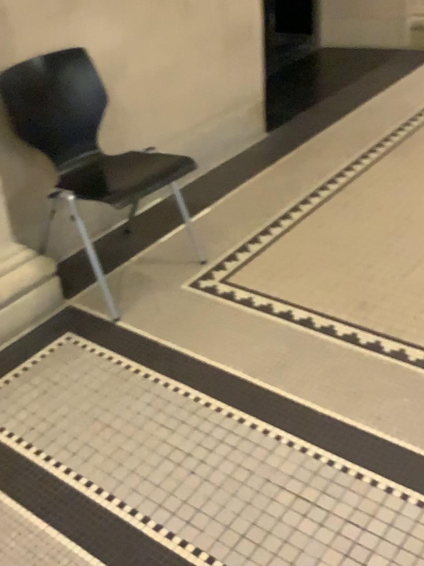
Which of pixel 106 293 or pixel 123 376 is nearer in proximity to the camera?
pixel 123 376

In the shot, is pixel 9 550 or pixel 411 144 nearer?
pixel 9 550

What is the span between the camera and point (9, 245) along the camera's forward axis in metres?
2.55

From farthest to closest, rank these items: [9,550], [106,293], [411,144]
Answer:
[411,144]
[106,293]
[9,550]

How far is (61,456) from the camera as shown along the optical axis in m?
2.07

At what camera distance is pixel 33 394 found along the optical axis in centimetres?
230

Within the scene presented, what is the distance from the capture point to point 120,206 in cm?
246

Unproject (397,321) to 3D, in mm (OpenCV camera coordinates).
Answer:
(605, 123, 2482)

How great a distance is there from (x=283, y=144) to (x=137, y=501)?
2.38 metres

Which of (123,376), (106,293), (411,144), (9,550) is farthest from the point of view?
(411,144)

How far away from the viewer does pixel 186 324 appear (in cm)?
256

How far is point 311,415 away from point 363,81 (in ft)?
9.99

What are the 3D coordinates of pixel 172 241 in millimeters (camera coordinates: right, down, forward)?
(-163, -171, 3053)

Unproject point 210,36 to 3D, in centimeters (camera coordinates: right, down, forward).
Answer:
(0, -115, 340)

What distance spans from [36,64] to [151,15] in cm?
67

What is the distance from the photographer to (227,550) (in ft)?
5.86

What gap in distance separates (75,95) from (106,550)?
1.64 metres

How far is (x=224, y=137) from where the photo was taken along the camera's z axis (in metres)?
3.73

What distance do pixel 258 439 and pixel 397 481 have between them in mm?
375

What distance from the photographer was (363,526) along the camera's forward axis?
181 cm

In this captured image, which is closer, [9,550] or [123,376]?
[9,550]

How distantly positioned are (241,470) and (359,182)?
179cm

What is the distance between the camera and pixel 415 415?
6.93 ft
